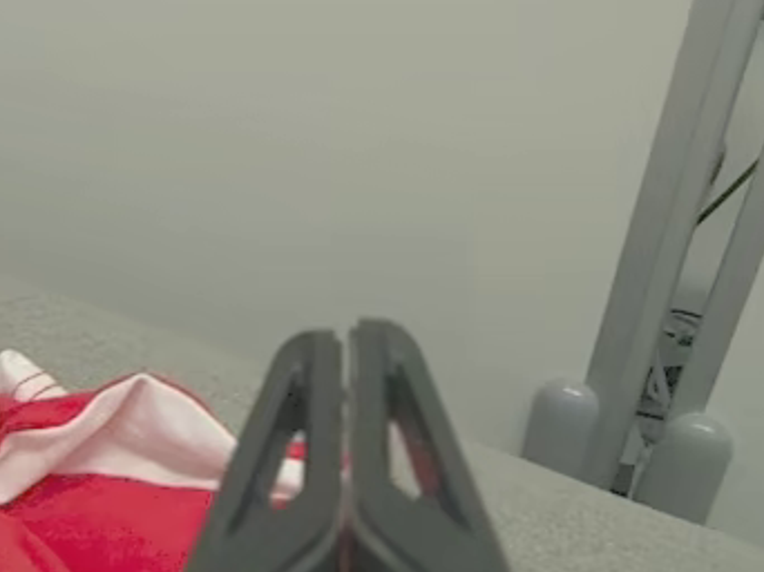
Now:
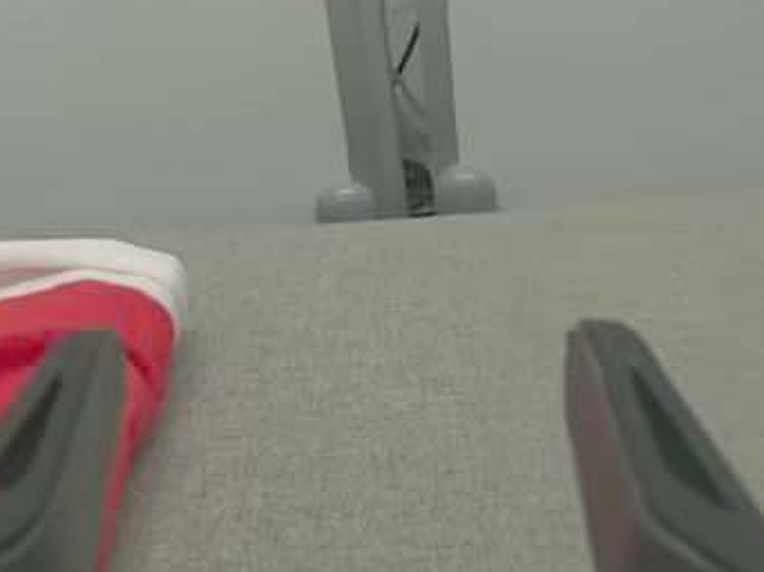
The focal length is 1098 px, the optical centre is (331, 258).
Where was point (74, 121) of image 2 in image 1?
[332, 208]
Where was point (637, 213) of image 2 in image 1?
out of view
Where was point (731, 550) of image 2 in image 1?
on the gripper
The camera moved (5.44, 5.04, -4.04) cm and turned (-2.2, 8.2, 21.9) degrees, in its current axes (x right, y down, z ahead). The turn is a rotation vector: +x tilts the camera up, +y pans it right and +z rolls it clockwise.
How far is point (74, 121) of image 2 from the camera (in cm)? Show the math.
In image 1: (332, 208)
Lens distortion: small
With the camera's turn undone = (332, 208) rotated by (2.2, -8.2, -21.9) degrees = (150, 199)
Disparity in y = 199 - 121 = 78 px
Pixels from centre = 199 - 258 = -59 px
Depth = (focal length * move down - pixels from centre * move ahead) / disparity = (1098 * 5.04 - (-59) * (-4.04)) / 78 = (5533.92 - 238.36) / 78 = 5295.56 / 78 = 67.9 cm
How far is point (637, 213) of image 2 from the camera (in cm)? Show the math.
In image 1: out of view, so can't triangulate
Depth ~ 37.4 cm
